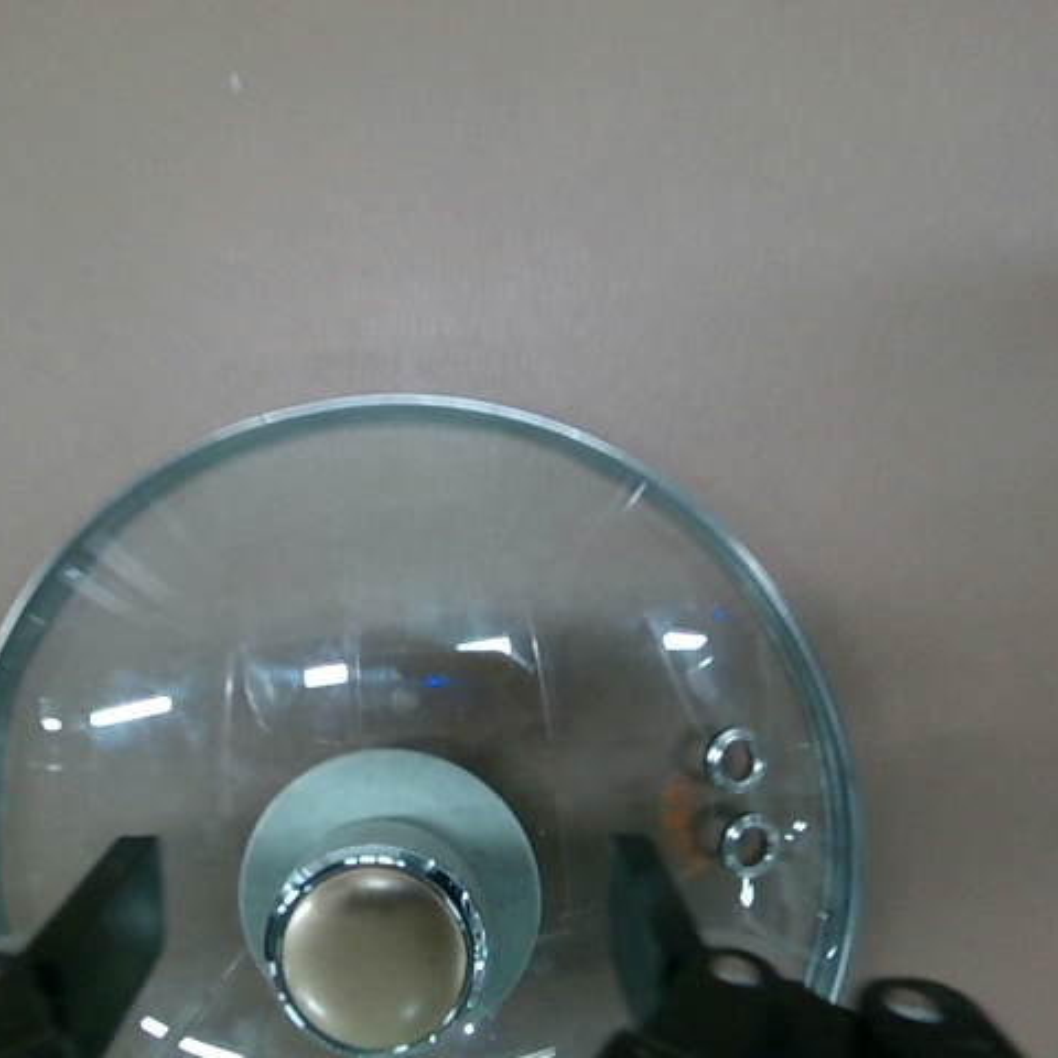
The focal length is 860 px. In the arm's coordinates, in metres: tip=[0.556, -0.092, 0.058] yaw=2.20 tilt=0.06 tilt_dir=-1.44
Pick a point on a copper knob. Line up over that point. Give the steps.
Copper knob: pixel (378, 955)
Spot straight below the gripper: (389, 847)
Error right in the image ~ -0.002 m
Error up in the image ~ -0.020 m
Image right, in the arm's axes = (cos(yaw), sin(yaw)) = (cos(2.20), sin(2.20)) = (-0.589, 0.808)
Image up, in the arm's axes = (-sin(yaw), cos(yaw)) = (-0.808, -0.589)
Move = error right * image right + error up * image up = -0.002 * (-0.589, 0.808) + (-0.020) * (-0.808, -0.589) = (0.017, 0.010) m
Target = tip + move = (0.556, -0.092) + (0.017, 0.010) = (0.573, -0.082) m
Length of the move = sqrt(0.017**2 + 0.010**2) = 0.01972 m
Lined up to begin with (within 0.02 m)? 0.01972 < 0.02, so yes
